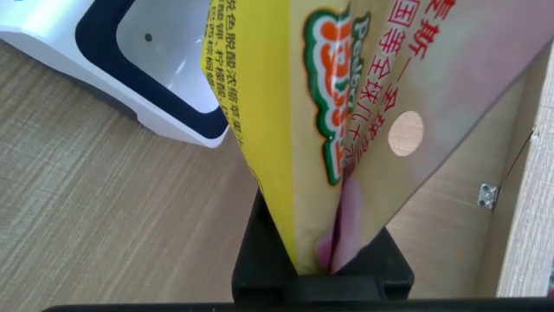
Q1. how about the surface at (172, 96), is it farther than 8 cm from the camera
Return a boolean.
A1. True

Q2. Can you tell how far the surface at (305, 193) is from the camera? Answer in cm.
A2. 6.0 cm.

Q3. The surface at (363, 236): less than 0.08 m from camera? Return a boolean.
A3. True

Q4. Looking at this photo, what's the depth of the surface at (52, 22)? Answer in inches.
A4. 5.3 in.

